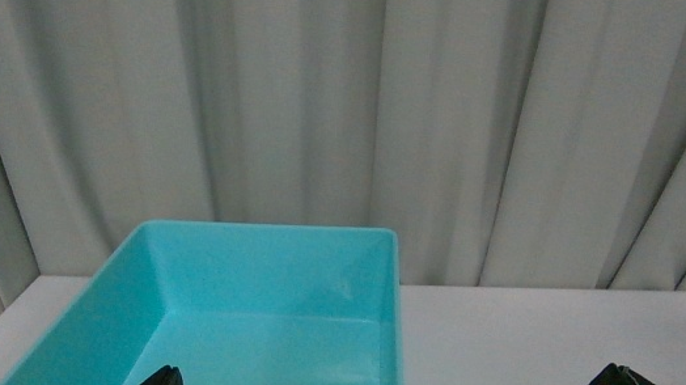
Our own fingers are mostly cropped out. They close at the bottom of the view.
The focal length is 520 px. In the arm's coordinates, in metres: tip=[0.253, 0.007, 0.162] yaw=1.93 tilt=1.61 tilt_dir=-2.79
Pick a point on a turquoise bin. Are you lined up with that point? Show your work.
Turquoise bin: at (276, 318)
Where the gripper would land if lowered vertically: below the picture
Offset right in the picture ≈ -0.064 m
Offset up in the picture ≈ 0.363 m
Picture right, in the arm's axes = (cos(yaw), sin(yaw)) = (cos(1.93), sin(1.93)) = (-0.352, 0.936)
Picture up, in the arm's axes = (-sin(yaw), cos(yaw)) = (-0.936, -0.352)
Move = offset right × picture right + offset up × picture up = -0.064 × (-0.352, 0.936) + 0.363 × (-0.936, -0.352) = (-0.317, -0.188) m
Target = tip + move = (0.253, 0.007) + (-0.317, -0.188) = (-0.064, -0.181) m
Distance to move = √((-0.317)² + (-0.188)²) = 0.369 m
Lined up (within 0.02 m)? 0.369 ≥ 0.02, so no
